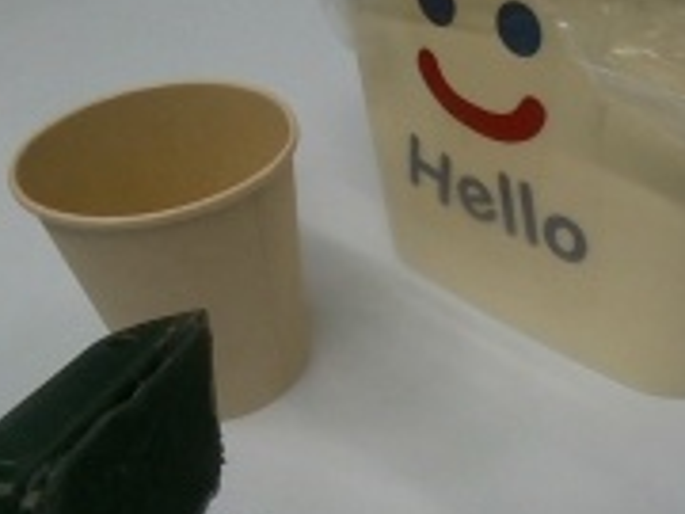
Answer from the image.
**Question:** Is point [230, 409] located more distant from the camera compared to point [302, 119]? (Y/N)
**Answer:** N

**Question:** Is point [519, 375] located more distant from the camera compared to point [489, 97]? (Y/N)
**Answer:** Y

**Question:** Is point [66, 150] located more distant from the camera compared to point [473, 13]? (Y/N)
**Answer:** Y

